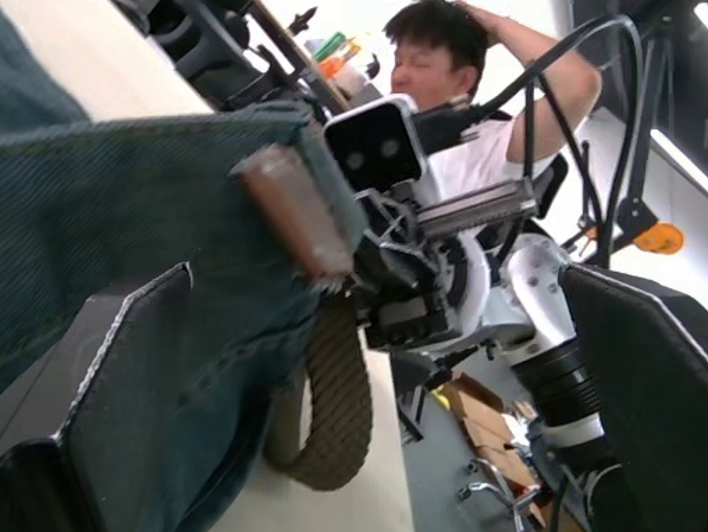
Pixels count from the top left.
Prompt: What's the camera depth reading for the point at (582, 419)?
[A] 57 centimetres
[B] 33 centimetres
Response: [B] 33 centimetres

Prompt: Guess how far the point at (86, 171) is from the lens.
[A] 6 centimetres
[B] 17 centimetres
[C] 10 centimetres
[D] 3 centimetres
Response: [C] 10 centimetres

Prompt: Calculate the distance from the point at (138, 437) to the point at (427, 151).
[A] 40 centimetres
[B] 21 centimetres
Response: [B] 21 centimetres

Prompt: Find the distance between the point at (277, 358) and the camera.
[A] 19 centimetres
[B] 30 centimetres
Response: [A] 19 centimetres

